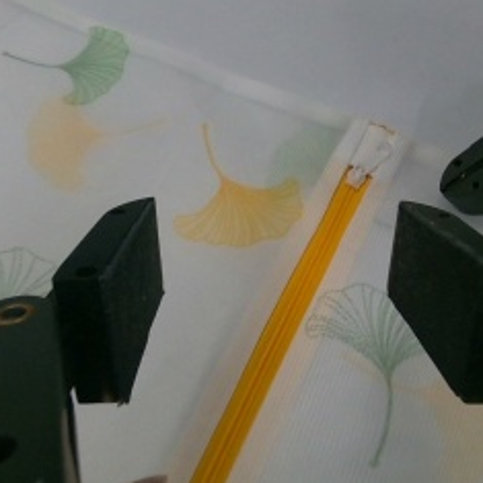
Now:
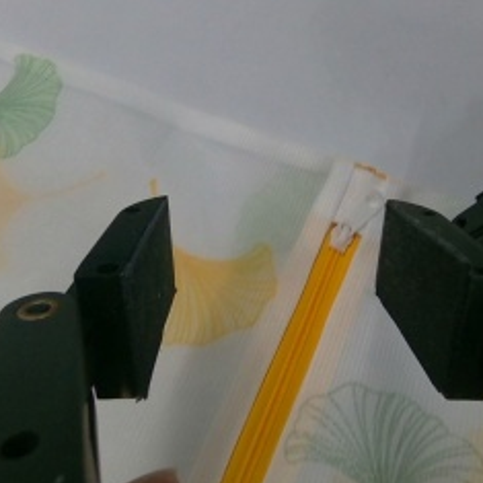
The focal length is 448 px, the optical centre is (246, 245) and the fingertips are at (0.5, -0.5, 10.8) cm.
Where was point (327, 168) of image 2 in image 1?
[346, 125]
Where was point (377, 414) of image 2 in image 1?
[381, 307]
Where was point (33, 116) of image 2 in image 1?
[105, 74]
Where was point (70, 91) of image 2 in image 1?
[135, 56]
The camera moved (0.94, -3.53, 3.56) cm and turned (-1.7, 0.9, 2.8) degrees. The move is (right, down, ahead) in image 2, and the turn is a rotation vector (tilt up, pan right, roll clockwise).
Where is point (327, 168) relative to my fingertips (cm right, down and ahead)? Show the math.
In image 1: (346, 125)
Lens distortion: small
Without the rotation = (346, 125) rotated by (1.7, -0.9, -2.8) degrees = (333, 106)
Shift in y = 106 - 168 = -62 px
Pixels from centre = 106 - 245 = -139 px
Depth = (focal length * move down - pixels from centre * move ahead) / shift = (448 * (-3.53) - (-139) * 3.56) / (-62) = (-1581.44 - (-494.84)) / (-62) = -1086.6 / (-62) = 17.5 cm
Right of the camera = (x - centre x) * depth / focal length = (327 - 246) * 17.5 / 448 = 3.2 cm
Down from the camera = (y - centre y) * depth / focal length = (168 - 245) * 17.5 / 448 = -3.0 cm
Offset = (right, down, depth) - fingertips = (3.2, -3.0, 17.5) - (0.5, -0.5, 10.8) = (2.7, -2.5, 6.7) cm
Between the fingers? no
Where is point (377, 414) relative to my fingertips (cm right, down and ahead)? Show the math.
In image 1: (381, 307)
Lens distortion: small
Without the rotation = (381, 307) rotated by (1.7, -0.9, -2.8) degrees = (375, 287)
Shift in y = 287 - 414 = -127 px
Pixels from centre = 287 - 245 = 42 px
Depth = (focal length * move down - pixels from centre * move ahead) / shift = (448 * (-3.53) - 42 * 3.56) / (-127) = (-1581.44 - 149.52) / (-127) = -1730.96 / (-127) = 13.6 cm
Right of the camera = (x - centre x) * depth / focal length = (377 - 246) * 13.6 / 448 = 4.0 cm
Down from the camera = (y - centre y) * depth / focal length = (414 - 245) * 13.6 / 448 = 5.1 cm
Offset = (right, down, depth) - fingertips = (4.0, 5.1, 13.6) - (0.5, -0.5, 10.8) = (3.5, 5.6, 2.8) cm
Between the fingers? no
